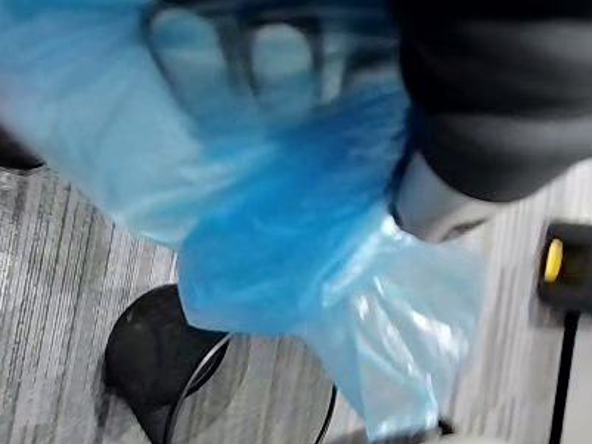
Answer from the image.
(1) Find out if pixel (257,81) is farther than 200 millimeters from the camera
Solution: no
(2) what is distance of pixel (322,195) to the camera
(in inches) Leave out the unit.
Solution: 4.1
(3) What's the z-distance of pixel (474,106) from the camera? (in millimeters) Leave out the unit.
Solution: 62
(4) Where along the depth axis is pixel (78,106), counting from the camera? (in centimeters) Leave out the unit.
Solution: 11.9
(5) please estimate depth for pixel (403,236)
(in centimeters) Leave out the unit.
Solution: 11.4
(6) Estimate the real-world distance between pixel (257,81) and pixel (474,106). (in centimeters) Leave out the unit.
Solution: 5.0
